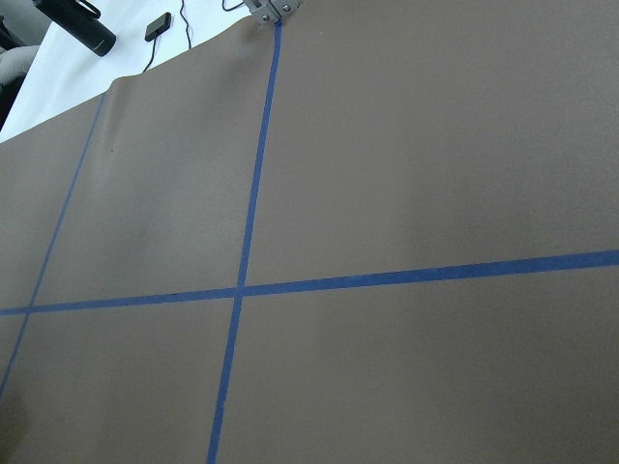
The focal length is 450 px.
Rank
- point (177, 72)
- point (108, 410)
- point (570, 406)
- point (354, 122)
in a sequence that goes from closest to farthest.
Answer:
point (570, 406)
point (354, 122)
point (108, 410)
point (177, 72)

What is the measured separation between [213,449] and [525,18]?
457 mm

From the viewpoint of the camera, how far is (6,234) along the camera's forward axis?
790 millimetres

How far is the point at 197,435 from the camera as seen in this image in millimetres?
397

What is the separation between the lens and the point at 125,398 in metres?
0.46

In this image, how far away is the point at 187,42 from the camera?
939 mm

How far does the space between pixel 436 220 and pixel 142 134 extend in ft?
1.59

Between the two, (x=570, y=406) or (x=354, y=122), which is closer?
(x=570, y=406)

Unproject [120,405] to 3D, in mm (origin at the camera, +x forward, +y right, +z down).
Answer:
(465, -198, 183)

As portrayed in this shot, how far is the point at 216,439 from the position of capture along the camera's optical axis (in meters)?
0.39

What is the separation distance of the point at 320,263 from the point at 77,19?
1.05 metres

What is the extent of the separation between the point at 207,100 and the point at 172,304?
0.28 m

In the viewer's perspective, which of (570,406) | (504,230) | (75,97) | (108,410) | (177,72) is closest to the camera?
(570,406)

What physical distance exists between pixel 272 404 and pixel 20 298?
19.94 inches

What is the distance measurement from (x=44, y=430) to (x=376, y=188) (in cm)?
47.1

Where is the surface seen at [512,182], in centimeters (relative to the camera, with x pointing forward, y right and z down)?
(33.2, 15.1, -3.6)

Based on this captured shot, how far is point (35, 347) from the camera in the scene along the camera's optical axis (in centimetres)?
59.5

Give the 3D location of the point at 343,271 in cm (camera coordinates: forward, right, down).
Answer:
(38.2, 2.9, 3.5)

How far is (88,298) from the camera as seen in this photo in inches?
22.54

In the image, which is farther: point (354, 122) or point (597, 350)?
point (354, 122)

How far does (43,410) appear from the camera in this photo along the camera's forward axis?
532 mm

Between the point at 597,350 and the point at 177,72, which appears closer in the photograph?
the point at 597,350

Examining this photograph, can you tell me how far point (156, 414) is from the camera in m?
0.43
